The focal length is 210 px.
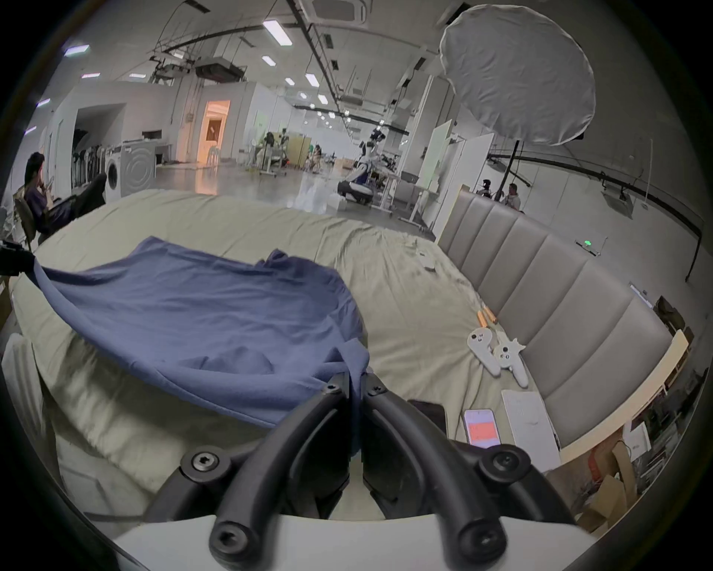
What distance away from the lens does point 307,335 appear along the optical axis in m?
0.37

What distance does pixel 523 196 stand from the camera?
5565 mm

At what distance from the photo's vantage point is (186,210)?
682mm

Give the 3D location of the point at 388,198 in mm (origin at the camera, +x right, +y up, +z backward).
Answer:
(770, 2134, -4856)

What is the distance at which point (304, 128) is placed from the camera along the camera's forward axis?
567.6cm

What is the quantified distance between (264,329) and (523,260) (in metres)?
0.73

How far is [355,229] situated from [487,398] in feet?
2.72

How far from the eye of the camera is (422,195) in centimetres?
390.5

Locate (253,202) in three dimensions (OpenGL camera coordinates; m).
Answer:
(-0.528, 0.427, -0.946)

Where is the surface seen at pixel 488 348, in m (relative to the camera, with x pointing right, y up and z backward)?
(0.317, -0.152, -0.432)

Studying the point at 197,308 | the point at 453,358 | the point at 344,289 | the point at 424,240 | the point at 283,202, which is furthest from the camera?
the point at 283,202

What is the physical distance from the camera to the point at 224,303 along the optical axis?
0.37m

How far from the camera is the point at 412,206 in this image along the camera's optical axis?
5.10 m

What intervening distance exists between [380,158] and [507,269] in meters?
3.86

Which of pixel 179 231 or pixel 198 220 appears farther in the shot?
pixel 198 220

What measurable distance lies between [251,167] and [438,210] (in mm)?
5223

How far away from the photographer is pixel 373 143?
3365 millimetres

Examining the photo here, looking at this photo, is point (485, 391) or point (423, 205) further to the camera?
point (423, 205)

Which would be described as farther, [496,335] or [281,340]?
[496,335]

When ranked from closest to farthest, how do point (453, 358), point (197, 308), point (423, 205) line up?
1. point (197, 308)
2. point (453, 358)
3. point (423, 205)

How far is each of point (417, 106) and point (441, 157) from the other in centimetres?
377.3

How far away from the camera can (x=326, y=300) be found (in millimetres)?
468

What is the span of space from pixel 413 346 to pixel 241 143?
7.53 meters
